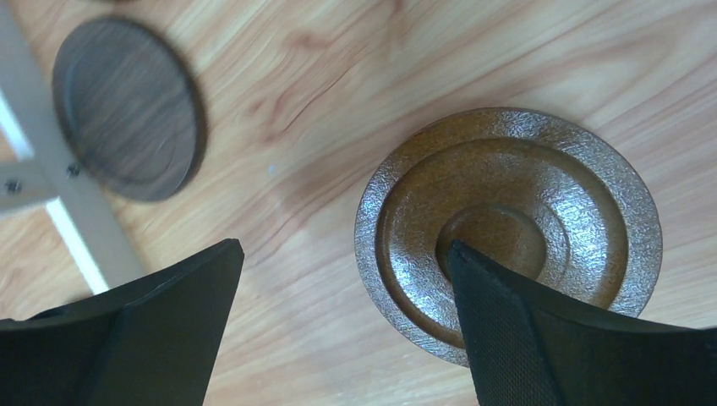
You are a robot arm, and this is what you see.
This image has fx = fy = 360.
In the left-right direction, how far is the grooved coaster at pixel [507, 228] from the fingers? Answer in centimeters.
6.3 right
